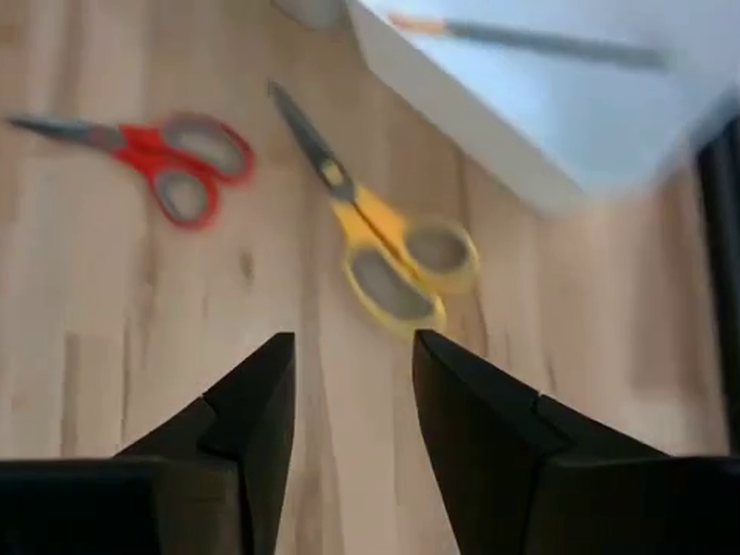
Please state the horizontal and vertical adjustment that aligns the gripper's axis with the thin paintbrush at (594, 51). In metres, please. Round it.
Move the gripper 0.16 metres right and 0.08 metres up.
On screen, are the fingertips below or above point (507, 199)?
The fingertips appear below point (507, 199) in the camera image.
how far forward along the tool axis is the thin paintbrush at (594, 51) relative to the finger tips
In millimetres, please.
Approx. 250 millimetres.
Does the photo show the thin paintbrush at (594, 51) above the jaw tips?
Yes.
